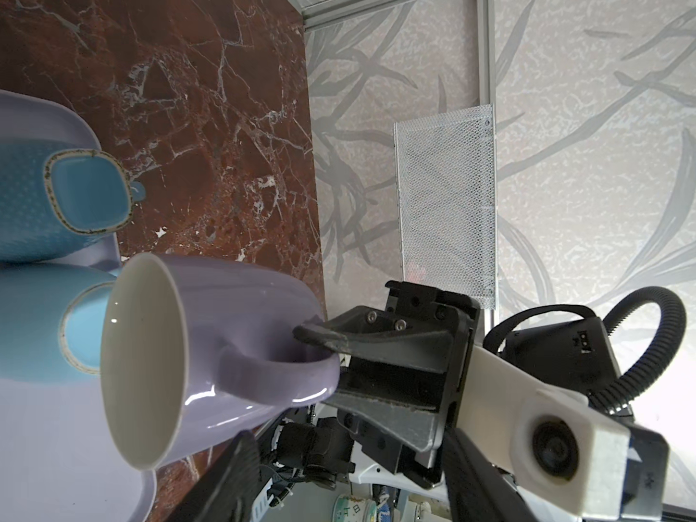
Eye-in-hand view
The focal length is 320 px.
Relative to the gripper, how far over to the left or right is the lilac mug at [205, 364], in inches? 2.1 in left
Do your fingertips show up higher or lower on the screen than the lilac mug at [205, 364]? lower
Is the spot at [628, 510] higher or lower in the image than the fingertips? lower
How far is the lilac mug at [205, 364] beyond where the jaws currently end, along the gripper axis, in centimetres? ~3.2 cm
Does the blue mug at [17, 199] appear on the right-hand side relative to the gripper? no
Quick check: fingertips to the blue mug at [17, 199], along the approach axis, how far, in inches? ~4.8 in
